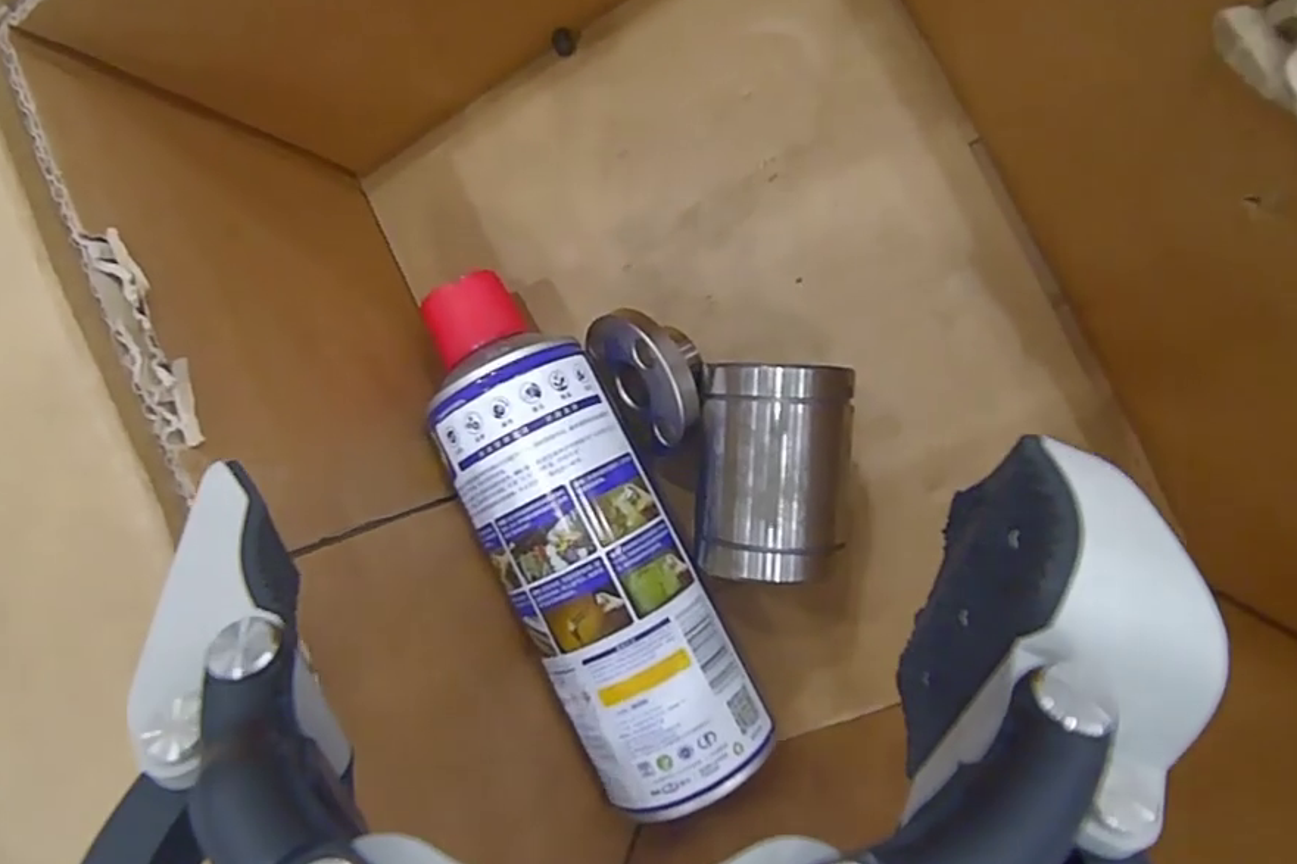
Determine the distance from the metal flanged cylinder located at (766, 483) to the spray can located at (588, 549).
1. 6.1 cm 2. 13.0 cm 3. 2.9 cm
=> 1
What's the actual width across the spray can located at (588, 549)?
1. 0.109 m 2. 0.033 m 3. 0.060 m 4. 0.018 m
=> 3
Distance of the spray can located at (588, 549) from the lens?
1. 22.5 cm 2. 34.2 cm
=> 1
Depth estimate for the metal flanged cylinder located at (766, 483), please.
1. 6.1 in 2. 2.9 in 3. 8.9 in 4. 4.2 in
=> 3
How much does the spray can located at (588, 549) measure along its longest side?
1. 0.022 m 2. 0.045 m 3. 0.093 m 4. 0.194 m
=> 4
